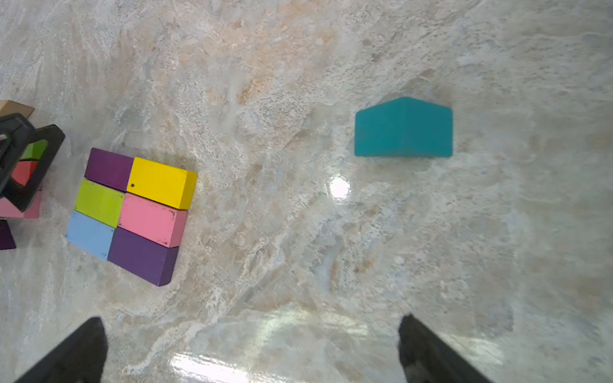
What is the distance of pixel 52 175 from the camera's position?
28.9 cm

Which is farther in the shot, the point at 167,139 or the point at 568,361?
the point at 167,139

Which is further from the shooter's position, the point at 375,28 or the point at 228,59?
the point at 228,59

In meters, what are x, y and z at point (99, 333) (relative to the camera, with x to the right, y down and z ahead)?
(-0.063, 0.040, 0.085)

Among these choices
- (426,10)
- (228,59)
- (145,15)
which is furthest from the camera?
(145,15)

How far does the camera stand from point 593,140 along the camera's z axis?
0.188 metres

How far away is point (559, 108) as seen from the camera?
19.2cm

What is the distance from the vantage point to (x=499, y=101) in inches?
7.83

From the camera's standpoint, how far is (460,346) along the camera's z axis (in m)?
0.197

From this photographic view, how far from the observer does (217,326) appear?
0.232m

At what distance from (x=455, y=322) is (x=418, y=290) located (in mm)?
23

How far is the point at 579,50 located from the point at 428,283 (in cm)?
15.0

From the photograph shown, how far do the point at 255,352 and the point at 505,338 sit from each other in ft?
0.501

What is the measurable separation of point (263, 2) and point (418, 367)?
25.5 centimetres

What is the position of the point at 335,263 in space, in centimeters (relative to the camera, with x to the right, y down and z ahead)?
(1.7, 4.5, 21.5)

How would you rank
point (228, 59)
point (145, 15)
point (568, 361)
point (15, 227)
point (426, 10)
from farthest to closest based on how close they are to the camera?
point (15, 227), point (145, 15), point (228, 59), point (426, 10), point (568, 361)

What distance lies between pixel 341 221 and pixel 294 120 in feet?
0.256

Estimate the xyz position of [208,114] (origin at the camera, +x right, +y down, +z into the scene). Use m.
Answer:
(-0.088, -0.063, 0.247)

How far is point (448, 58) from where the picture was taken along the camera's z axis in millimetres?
207

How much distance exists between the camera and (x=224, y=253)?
0.769 ft

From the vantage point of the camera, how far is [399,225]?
208 mm

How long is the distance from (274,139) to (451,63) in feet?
0.420

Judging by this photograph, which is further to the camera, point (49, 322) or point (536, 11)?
point (49, 322)
